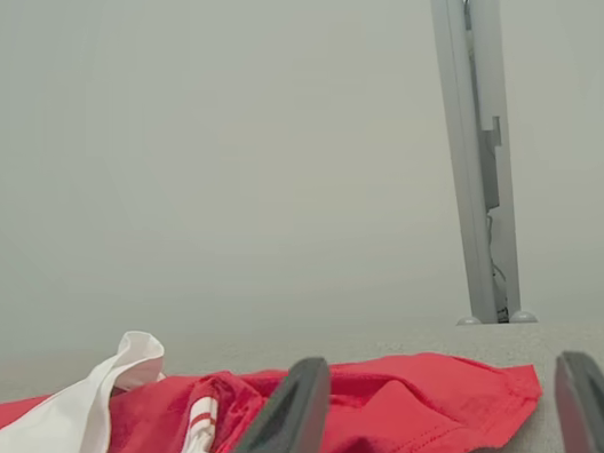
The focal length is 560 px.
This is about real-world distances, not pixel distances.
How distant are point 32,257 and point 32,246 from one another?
19mm

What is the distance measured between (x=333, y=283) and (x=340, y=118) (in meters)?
0.212

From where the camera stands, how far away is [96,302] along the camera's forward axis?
0.919 m

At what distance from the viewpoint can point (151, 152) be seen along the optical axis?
81.7 centimetres

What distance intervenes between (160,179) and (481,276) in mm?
441

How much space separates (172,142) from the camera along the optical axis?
31.60 inches

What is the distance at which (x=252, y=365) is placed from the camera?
45.0 cm

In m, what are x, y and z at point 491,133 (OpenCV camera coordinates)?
(0.220, -0.112, 0.656)

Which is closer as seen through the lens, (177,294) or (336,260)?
(336,260)

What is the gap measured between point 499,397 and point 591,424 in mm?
214

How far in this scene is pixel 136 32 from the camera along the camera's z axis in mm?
782

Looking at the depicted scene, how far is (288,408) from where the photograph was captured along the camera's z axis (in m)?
0.092

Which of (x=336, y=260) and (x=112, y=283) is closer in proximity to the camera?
(x=336, y=260)

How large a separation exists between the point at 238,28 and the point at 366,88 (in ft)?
0.540

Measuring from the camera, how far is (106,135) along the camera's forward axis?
83.5 centimetres

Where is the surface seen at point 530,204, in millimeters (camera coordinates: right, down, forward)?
(272, -31, 652)

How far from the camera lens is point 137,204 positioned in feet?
2.775

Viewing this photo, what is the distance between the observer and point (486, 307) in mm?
700

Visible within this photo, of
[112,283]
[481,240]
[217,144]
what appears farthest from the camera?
[112,283]

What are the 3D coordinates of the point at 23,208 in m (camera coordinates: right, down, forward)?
(-0.386, -0.018, 0.916)

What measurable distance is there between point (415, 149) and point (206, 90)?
0.268 meters

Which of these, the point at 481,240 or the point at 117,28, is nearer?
the point at 481,240

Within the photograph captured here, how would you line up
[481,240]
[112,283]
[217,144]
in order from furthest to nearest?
[112,283]
[217,144]
[481,240]
